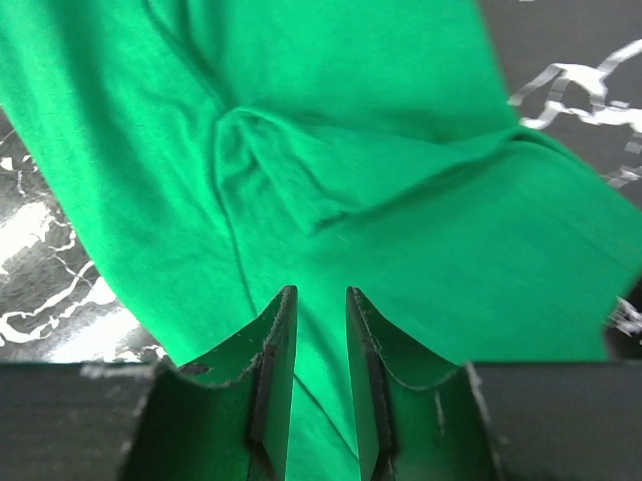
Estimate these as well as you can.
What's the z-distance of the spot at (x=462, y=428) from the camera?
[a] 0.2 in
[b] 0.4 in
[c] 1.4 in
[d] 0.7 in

[c] 1.4 in

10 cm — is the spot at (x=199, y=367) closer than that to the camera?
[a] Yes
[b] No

[a] Yes

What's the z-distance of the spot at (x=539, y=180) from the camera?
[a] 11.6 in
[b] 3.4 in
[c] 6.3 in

[c] 6.3 in

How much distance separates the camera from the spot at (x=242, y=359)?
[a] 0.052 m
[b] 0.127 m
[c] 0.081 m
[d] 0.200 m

[c] 0.081 m

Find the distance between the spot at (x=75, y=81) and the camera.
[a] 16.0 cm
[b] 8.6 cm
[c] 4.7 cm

[a] 16.0 cm

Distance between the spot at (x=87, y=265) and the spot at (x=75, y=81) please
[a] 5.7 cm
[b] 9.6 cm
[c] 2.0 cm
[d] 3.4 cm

[b] 9.6 cm

